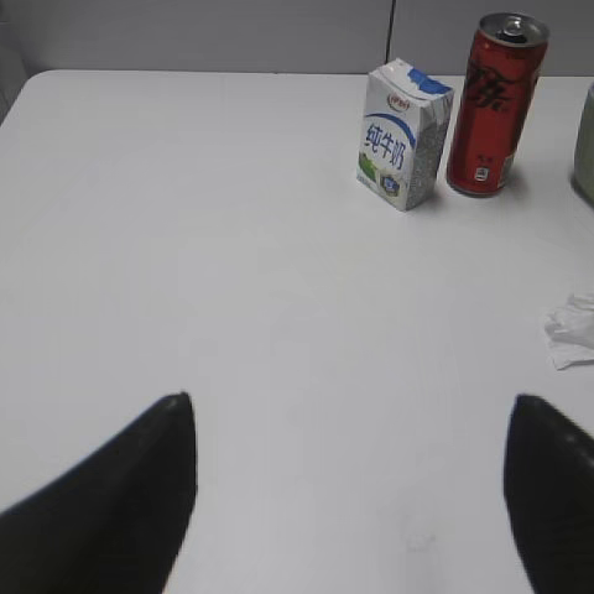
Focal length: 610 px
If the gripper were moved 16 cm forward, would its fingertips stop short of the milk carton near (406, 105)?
Yes.
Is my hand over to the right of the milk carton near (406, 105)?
No.
